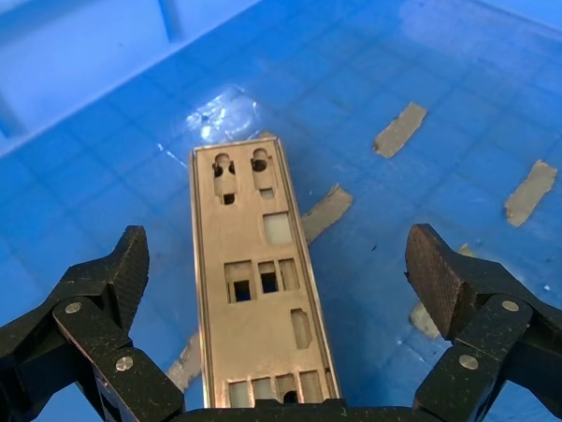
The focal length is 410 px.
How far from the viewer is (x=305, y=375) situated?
5.58 inches

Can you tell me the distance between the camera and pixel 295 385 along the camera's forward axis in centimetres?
14.0

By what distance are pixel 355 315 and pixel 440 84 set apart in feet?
0.539

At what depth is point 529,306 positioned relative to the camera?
0.109 metres

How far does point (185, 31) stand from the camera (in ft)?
0.926

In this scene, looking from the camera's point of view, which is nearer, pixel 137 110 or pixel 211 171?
pixel 211 171

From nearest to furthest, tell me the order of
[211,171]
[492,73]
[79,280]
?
[79,280] < [211,171] < [492,73]

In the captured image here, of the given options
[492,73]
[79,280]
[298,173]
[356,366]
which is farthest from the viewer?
[492,73]

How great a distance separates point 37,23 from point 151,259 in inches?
5.61

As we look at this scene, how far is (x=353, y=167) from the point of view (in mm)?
226

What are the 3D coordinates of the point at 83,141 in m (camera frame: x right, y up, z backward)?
(-0.120, 0.042, -0.238)

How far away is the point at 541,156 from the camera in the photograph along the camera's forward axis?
23.0 centimetres

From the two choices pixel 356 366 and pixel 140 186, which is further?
pixel 140 186

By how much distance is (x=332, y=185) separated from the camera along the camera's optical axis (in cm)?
21.9

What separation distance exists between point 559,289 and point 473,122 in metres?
0.104

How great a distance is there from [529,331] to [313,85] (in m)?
0.196

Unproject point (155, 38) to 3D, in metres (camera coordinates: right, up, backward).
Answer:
(-0.085, 0.116, -0.267)

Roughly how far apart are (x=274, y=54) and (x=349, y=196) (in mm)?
128

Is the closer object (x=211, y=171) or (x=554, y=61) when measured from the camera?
(x=211, y=171)

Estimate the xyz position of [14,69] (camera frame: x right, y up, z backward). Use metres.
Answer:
(-0.147, 0.078, -0.212)

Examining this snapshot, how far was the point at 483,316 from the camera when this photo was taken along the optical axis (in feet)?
0.339

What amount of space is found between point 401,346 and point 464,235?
0.215 feet

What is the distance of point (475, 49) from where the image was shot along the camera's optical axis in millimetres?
283
